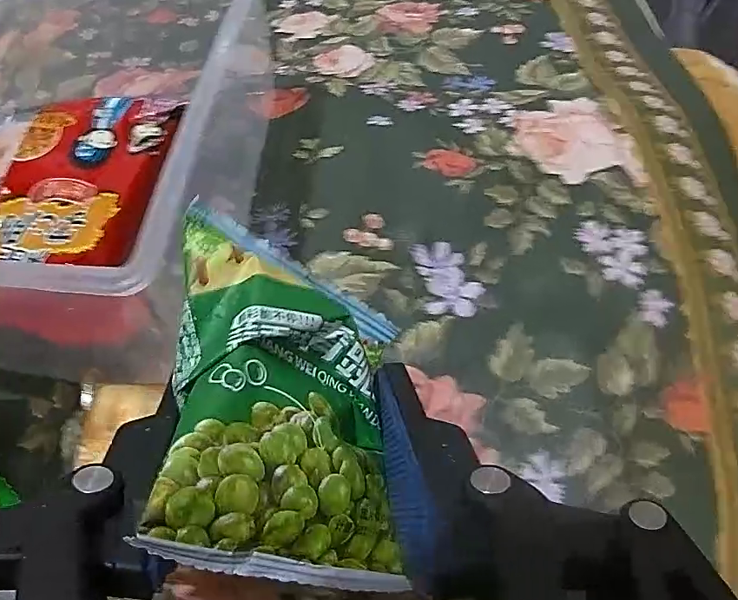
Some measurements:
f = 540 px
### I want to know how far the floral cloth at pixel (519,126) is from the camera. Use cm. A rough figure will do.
21 cm

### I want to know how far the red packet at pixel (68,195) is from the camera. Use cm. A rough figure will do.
17 cm

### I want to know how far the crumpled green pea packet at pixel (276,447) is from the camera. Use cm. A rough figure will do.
8 cm

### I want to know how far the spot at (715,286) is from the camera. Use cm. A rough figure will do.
16 cm

